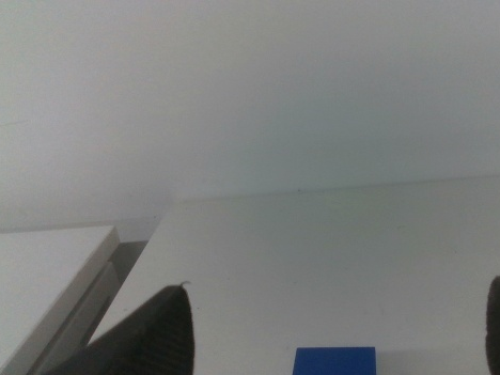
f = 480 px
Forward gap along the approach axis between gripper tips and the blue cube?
roughly 13.5 centimetres
